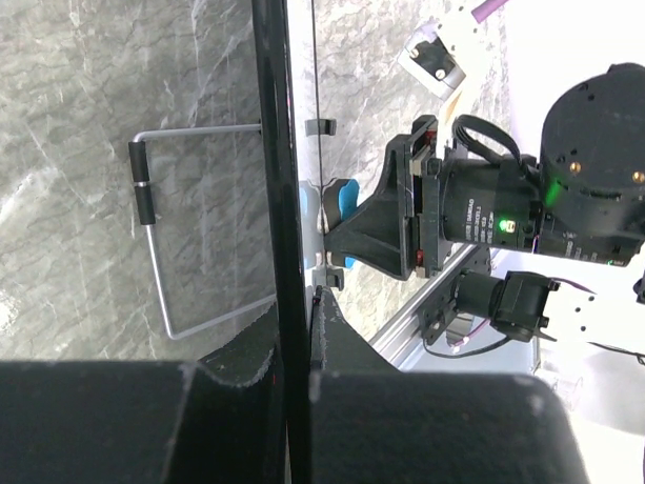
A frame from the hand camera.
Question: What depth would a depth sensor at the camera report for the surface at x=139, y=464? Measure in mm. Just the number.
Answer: 31

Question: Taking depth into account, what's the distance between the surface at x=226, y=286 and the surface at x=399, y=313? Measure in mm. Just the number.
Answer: 272

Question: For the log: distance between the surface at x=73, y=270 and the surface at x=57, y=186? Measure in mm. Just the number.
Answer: 54

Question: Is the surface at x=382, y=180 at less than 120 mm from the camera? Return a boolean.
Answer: False

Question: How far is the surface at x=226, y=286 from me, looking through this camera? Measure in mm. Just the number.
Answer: 347

